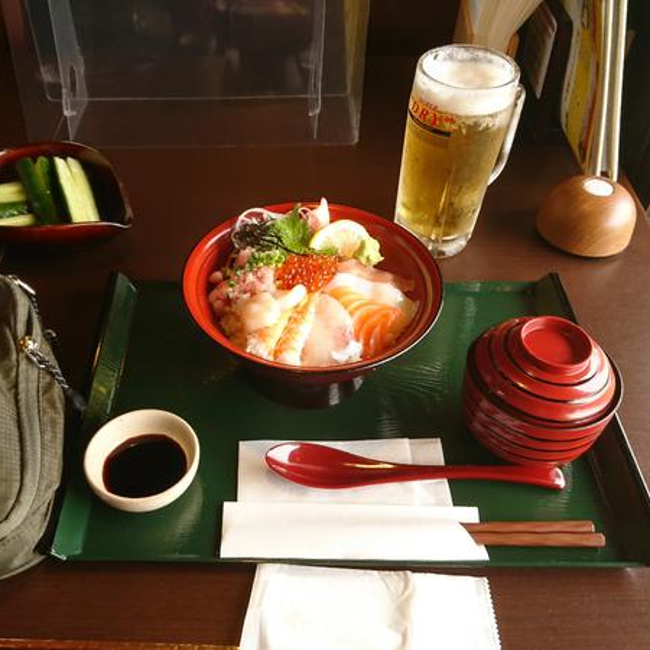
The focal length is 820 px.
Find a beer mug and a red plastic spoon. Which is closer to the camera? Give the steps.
Beer mug: at (455, 142), depth ≈ 60.8 cm
Red plastic spoon: at (380, 471), depth ≈ 52.6 cm
Depths: 52.6 < 60.8
Closer: red plastic spoon
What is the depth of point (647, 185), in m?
0.776
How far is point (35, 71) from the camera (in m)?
0.822
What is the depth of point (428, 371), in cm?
60.0
